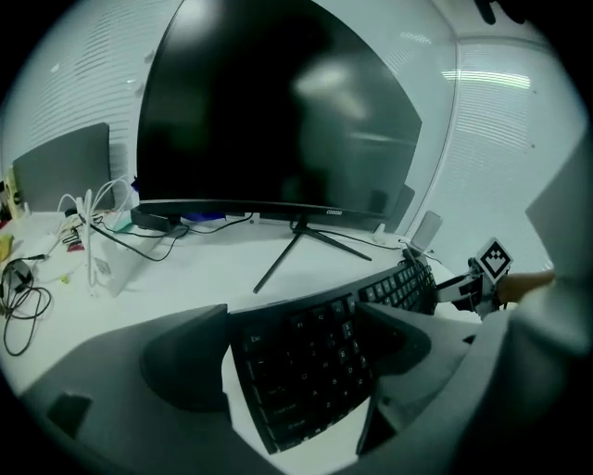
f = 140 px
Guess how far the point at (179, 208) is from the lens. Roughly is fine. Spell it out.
fourteen centimetres
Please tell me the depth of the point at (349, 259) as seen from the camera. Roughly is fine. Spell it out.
thirty-five centimetres
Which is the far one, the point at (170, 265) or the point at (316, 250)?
the point at (316, 250)
